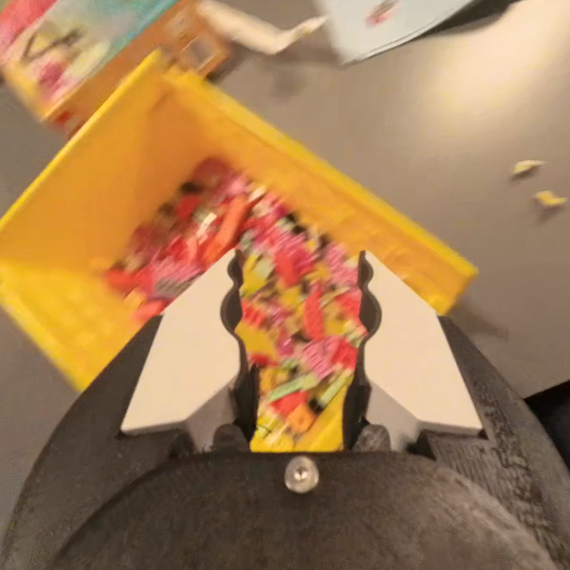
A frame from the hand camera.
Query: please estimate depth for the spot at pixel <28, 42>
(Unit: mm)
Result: 298 mm
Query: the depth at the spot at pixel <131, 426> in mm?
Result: 64 mm
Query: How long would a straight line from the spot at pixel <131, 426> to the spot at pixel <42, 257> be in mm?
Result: 263 mm
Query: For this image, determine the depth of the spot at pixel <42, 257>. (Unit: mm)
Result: 256 mm
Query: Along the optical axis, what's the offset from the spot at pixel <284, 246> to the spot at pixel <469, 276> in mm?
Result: -123 mm
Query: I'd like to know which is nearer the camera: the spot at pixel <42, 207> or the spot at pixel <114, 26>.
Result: the spot at pixel <42, 207>
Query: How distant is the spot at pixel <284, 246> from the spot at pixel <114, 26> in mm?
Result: 268 mm
